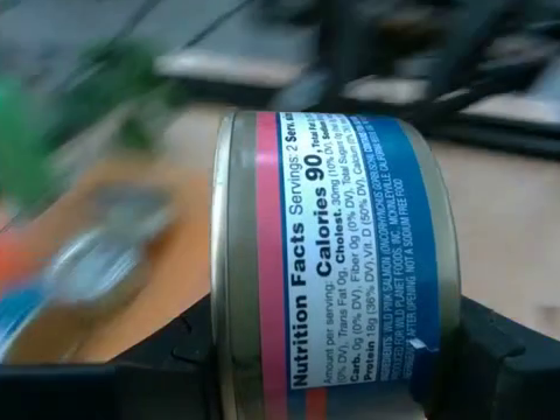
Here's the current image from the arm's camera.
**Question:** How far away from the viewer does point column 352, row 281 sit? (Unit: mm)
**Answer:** 67 millimeters or so.

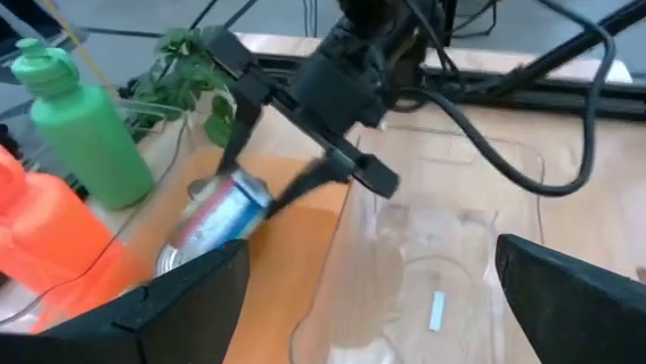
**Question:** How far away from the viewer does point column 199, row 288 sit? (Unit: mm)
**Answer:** 78 millimeters or so.

